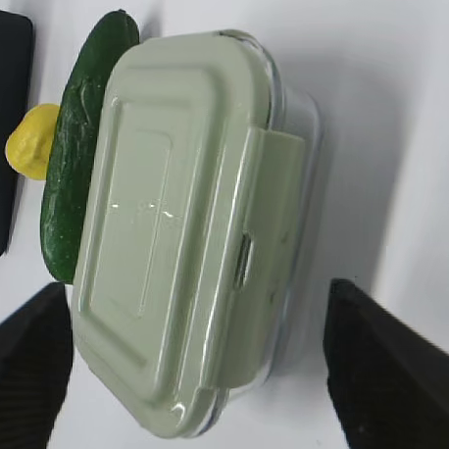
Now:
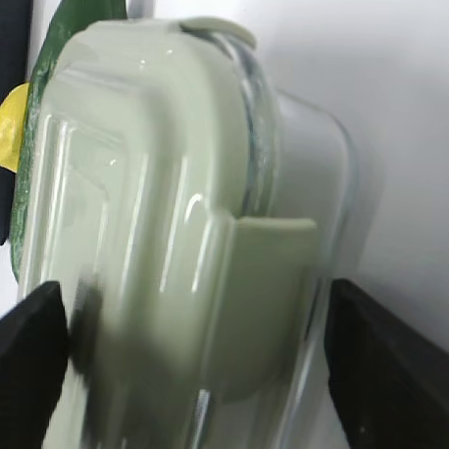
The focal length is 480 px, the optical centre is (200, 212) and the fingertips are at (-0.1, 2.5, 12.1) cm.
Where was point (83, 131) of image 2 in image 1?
[149, 105]
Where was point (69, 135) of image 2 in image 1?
[133, 111]
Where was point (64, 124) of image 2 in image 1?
[127, 105]
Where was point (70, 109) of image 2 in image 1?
[136, 92]
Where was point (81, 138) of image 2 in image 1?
[147, 109]
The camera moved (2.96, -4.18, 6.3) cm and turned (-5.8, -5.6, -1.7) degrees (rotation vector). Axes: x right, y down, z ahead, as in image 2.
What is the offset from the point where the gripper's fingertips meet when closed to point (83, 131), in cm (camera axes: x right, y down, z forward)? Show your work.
Match in image 1: (149, 105)
Lens distortion: small
With the camera's turn undone = (149, 105) rotated by (5.8, 5.6, 1.7) degrees = (199, 53)
Disparity in x = 199 - 83 = 116 px
Pixels from centre = 199 - 200 = -1 px
Depth = (focal length * move right - pixels from centre * move ahead) / disparity = (480 * 2.96 - (-1) * 6.3) / 116 = (1420.8 - (-6.3)) / 116 = 1427.1 / 116 = 12.3 cm
Right of the camera = (x - centre x) * depth / focal length = (83 - 200) * 12.3 / 480 = -3.0 cm
Down from the camera = (y - centre y) * depth / focal length = (131 - 212) * 12.3 / 480 = -2.1 cm
Offset = (right, down, depth) - fingertips = (-3.0, -2.1, 12.3) - (-0.1, 2.5, 12.1) = (-2.9, -4.6, 0.2) cm
If I closed now, would that point be between the fingertips? no
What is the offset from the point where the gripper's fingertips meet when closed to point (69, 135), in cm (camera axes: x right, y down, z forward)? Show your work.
Match in image 1: (133, 111)
Lens distortion: small
With the camera's turn undone = (133, 111) rotated by (5.8, 5.6, 1.7) degrees = (183, 59)
Disparity in x = 183 - 69 = 114 px
Pixels from centre = 183 - 200 = -17 px
Depth = (focal length * move right - pixels from centre * move ahead) / disparity = (480 * 2.96 - (-17) * 6.3) / 114 = (1420.8 - (-107.1)) / 114 = 1527.9 / 114 = 13.4 cm
Right of the camera = (x - centre x) * depth / focal length = (69 - 200) * 13.4 / 480 = -3.7 cm
Down from the camera = (y - centre y) * depth / focal length = (135 - 212) * 13.4 / 480 = -2.1 cm
Offset = (right, down, depth) - fingertips = (-3.7, -2.1, 13.4) - (-0.1, 2.5, 12.1) = (-3.6, -4.6, 1.3) cm
If I closed now, would that point be between the fingertips? no
